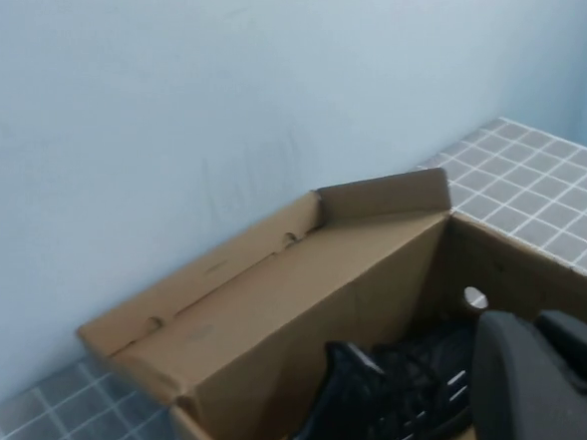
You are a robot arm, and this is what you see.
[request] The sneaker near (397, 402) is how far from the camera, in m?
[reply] 0.474
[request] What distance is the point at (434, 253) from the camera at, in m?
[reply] 0.602
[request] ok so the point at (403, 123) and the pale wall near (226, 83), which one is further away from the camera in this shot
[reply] point at (403, 123)
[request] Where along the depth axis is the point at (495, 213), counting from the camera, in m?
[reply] 0.805
